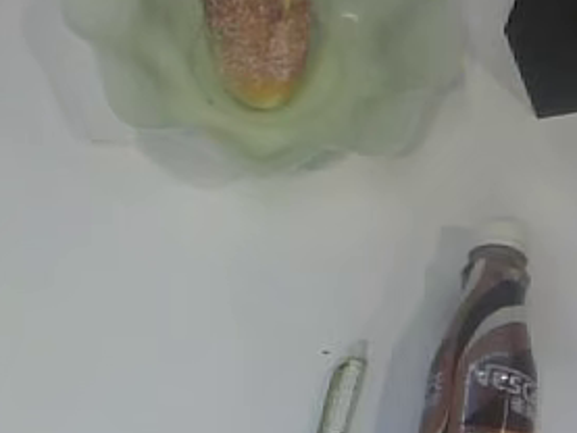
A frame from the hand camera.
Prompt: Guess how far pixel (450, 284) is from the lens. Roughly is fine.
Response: 57 cm

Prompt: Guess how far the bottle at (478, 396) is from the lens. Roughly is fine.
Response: 48 cm

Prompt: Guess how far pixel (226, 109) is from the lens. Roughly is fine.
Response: 62 cm

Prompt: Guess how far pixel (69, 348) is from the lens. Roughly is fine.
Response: 54 cm

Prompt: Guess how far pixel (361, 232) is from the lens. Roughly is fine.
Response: 59 cm

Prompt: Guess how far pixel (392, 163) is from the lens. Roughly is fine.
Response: 61 cm

